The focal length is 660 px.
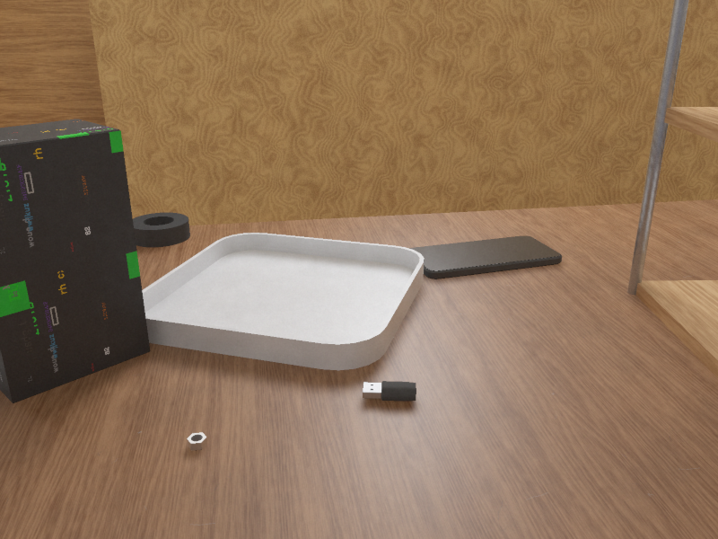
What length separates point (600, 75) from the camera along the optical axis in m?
1.133

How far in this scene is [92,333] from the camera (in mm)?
446

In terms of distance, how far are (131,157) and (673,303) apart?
2.743 ft

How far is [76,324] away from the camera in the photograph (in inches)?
17.15

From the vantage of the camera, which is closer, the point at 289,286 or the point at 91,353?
the point at 91,353

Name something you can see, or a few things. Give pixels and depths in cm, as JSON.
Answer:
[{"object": "nut", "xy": [197, 441], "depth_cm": 37.5}, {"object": "tray", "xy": [286, 300], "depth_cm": 55.8}, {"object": "phone", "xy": [485, 256], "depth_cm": 64.0}]

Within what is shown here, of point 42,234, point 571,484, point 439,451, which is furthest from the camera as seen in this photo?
point 42,234

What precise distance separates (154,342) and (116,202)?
11.5 cm

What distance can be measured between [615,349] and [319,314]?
0.735ft

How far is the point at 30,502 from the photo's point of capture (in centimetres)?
33.6

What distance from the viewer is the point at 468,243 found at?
0.674 metres

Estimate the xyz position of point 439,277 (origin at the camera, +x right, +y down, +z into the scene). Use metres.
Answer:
(0.073, 0.007, 0.607)

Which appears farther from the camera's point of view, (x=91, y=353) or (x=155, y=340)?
(x=155, y=340)

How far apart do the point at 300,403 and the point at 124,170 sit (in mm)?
189

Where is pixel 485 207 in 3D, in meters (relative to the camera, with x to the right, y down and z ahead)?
(0.227, -0.112, 1.189)

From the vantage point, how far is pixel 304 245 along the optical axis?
0.658m

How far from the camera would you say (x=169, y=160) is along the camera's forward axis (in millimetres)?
1071

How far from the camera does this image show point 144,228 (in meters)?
0.687
